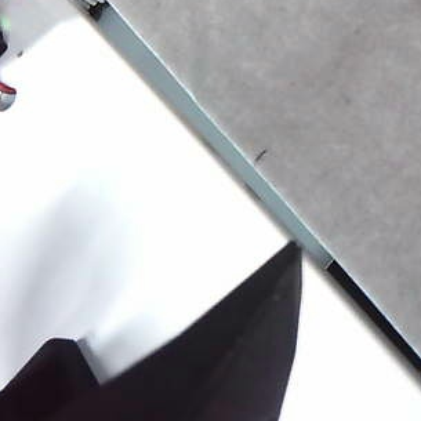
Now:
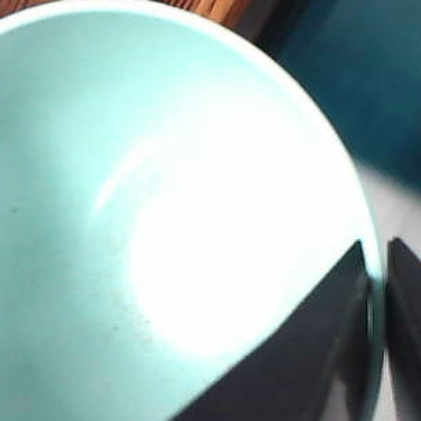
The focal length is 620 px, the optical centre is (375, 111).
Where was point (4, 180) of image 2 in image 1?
out of view
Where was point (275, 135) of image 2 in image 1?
out of view
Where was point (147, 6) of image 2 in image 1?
out of view
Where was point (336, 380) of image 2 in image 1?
on the gripper
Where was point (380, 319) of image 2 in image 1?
on the gripper
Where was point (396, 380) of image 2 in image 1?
on the gripper
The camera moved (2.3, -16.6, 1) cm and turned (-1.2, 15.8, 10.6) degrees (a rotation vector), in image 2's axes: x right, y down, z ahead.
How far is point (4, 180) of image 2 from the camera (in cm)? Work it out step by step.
Match in image 1: out of view, so can't triangulate
Depth: about 13.9 cm
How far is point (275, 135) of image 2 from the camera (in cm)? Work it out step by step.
Match in image 1: out of view, so can't triangulate
Depth: about 14.0 cm
